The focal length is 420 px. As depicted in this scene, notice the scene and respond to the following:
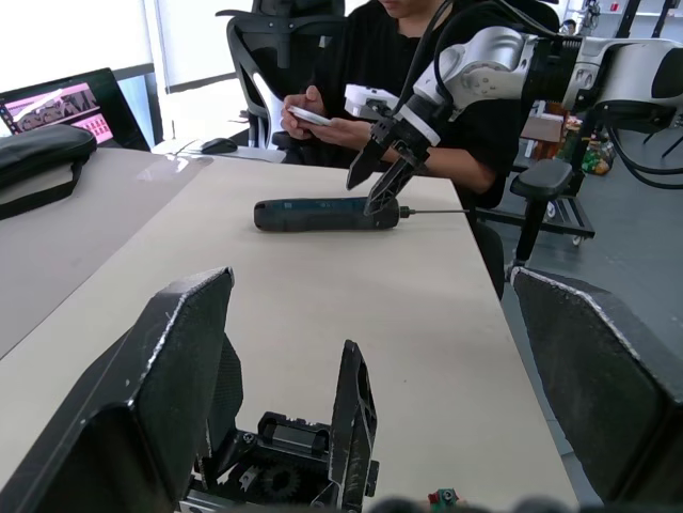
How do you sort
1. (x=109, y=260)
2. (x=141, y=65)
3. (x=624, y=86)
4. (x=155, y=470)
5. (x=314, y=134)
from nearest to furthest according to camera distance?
(x=155, y=470)
(x=624, y=86)
(x=109, y=260)
(x=314, y=134)
(x=141, y=65)

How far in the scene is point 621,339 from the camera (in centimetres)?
6.5

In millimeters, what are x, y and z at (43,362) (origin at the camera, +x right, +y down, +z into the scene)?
(-216, 80, 305)

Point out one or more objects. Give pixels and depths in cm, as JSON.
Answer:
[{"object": "seated person", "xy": [352, 76], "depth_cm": 98.6}]

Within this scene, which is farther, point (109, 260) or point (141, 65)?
point (141, 65)

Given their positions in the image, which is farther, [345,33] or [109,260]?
[345,33]

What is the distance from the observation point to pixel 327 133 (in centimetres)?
84.3

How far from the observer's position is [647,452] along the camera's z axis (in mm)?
61

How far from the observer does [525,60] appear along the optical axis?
384 millimetres

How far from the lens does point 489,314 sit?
383mm

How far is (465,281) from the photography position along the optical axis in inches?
16.79

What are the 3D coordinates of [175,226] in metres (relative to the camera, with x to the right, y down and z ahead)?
(-0.193, -0.032, 0.497)

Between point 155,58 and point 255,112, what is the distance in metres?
0.349

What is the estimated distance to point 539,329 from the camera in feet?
0.294

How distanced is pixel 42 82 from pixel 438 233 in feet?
2.934

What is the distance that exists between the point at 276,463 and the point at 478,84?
0.380m

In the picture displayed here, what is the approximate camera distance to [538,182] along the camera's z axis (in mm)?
828

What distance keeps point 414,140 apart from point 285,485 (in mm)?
366
